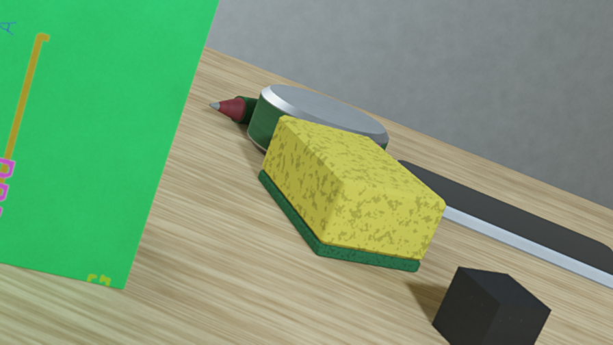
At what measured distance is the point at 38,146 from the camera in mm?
236

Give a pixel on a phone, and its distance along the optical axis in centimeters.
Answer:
(520, 228), 49.1 centimeters

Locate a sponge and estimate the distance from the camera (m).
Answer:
(349, 196), 0.342 m

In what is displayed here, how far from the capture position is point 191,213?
343 mm

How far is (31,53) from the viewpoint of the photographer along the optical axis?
22.6cm

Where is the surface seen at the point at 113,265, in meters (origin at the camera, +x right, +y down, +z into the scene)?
(-0.063, 0.030, 0.255)

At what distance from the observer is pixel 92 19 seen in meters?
0.23

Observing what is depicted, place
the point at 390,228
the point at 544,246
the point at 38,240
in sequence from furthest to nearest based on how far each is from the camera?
1. the point at 544,246
2. the point at 390,228
3. the point at 38,240

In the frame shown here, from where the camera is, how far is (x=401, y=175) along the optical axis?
1.249ft

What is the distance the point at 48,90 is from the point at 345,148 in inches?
7.34

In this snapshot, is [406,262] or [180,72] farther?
[406,262]

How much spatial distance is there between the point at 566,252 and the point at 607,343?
10.6 centimetres

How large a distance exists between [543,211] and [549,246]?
129mm

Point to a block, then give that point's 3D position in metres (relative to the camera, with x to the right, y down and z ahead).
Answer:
(489, 310), at (0.070, 0.052, 0.298)

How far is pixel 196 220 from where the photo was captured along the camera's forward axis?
13.29 inches

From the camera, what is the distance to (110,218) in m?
0.25

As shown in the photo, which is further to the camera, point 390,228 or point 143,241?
point 390,228

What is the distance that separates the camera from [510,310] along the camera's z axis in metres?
0.30

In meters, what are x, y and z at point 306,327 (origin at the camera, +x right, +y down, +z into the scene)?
(0.000, 0.056, 0.282)
